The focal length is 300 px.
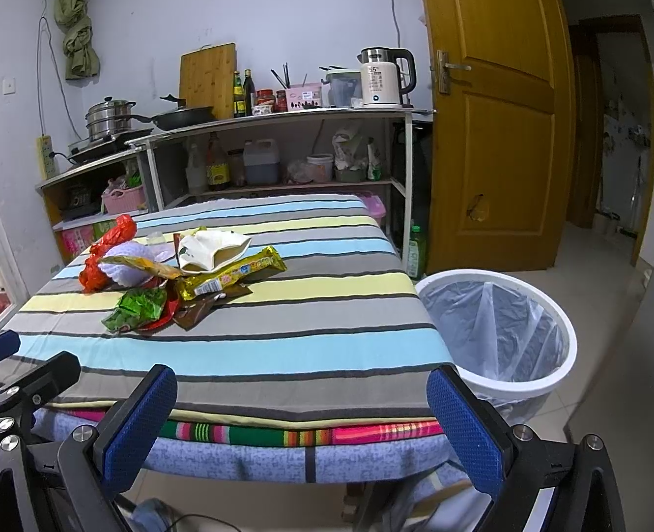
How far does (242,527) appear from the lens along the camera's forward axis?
44.9 centimetres

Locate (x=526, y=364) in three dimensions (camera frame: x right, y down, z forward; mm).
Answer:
(309, 142, 371)

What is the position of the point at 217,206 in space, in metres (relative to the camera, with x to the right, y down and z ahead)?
(-0.239, -0.134, 0.628)

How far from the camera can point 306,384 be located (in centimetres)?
21.0

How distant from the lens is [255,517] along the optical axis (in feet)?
1.56

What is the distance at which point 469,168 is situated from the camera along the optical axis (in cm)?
111.7

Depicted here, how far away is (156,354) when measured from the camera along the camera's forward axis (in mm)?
236

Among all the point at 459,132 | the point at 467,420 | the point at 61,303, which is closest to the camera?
the point at 467,420

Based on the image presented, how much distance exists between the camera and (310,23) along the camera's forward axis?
114.5cm

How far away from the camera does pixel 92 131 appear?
1.00 meters

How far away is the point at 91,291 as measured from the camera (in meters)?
0.34

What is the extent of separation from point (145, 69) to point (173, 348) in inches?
68.11

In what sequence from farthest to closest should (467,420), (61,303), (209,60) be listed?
(209,60)
(61,303)
(467,420)

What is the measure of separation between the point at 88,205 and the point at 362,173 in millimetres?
1346

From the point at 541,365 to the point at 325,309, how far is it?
32.6 centimetres

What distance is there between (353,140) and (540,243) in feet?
3.53

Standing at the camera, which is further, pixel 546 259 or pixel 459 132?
pixel 546 259

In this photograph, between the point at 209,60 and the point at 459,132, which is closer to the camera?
the point at 459,132

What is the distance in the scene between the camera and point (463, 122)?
3.367 feet

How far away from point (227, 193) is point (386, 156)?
2.629ft

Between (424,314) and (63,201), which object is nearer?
(424,314)

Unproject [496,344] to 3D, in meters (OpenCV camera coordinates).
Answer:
(0.282, 0.124, 0.431)

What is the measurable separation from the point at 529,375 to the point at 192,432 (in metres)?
0.44
